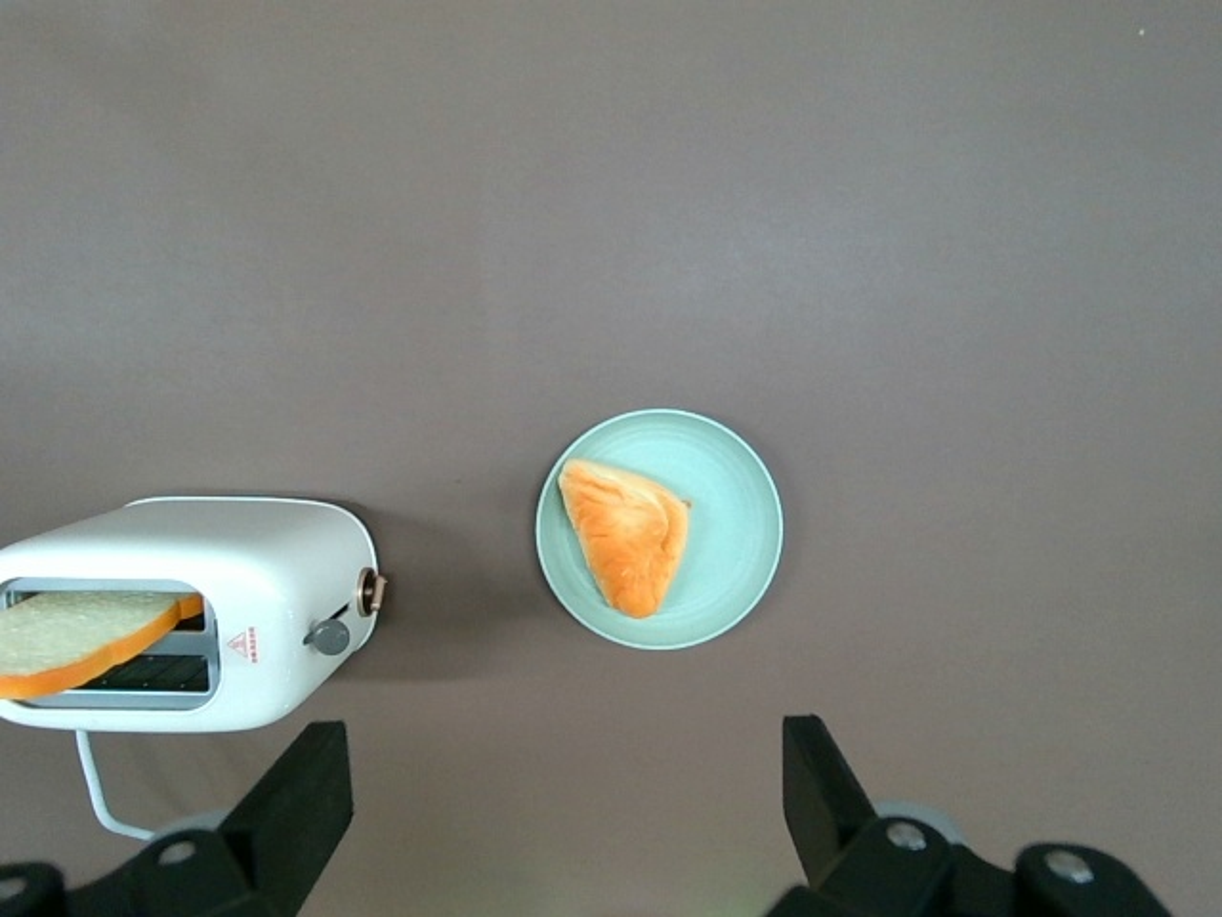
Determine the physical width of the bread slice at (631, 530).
The bread slice at (631, 530) is roughly 10.0 centimetres across.
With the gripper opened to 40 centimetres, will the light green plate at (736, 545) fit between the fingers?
yes
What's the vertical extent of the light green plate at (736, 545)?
The light green plate at (736, 545) rises 1.6 centimetres from the table.
